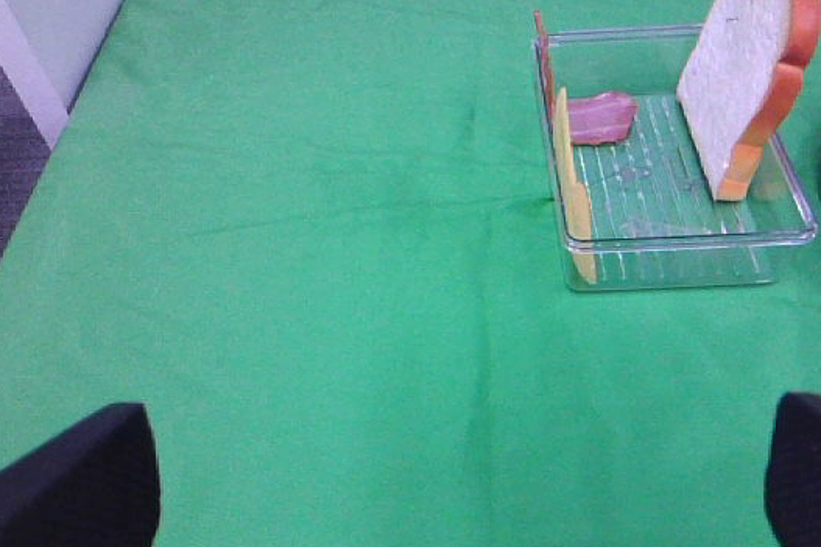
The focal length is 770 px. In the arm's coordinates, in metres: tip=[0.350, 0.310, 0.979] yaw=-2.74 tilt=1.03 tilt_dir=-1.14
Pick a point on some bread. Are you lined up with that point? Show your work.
Bread: at (742, 74)
Going straight down, the gripper lands: below the image
Error right in the image: about 0.160 m
Error up in the image: about 0.305 m
Image right, in the arm's axes = (cos(yaw), sin(yaw)) = (cos(-2.74), sin(-2.74)) = (-0.920, -0.391)
Image up, in the arm's axes = (-sin(yaw), cos(yaw)) = (0.391, -0.920)
Move = error right * image right + error up * image up = 0.160 * (-0.920, -0.391) + 0.305 * (0.391, -0.920) = (-0.028, -0.343) m
Goal = tip + move = (0.350, 0.310) + (-0.028, -0.343) = (0.322, -0.033) m
Length of the move = sqrt((-0.028)^2 + (-0.343)^2) = 0.344 m
Lined up (within 0.02 m)? 0.344 >= 0.02, so no
